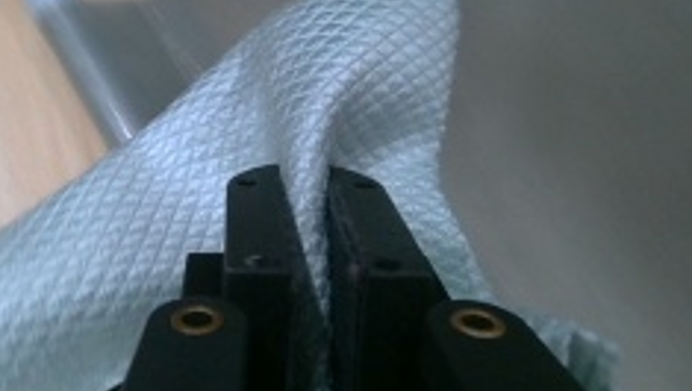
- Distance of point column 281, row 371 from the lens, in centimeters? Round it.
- Roughly 7 centimeters.
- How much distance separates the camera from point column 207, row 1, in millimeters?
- Estimated at 152 millimeters.
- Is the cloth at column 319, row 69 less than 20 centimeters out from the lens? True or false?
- True.
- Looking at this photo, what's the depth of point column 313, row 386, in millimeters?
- Roughly 83 millimeters.
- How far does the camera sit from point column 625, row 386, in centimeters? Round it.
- 14 centimeters, roughly.
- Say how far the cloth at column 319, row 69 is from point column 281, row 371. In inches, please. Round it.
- About 2 inches, straight-line.
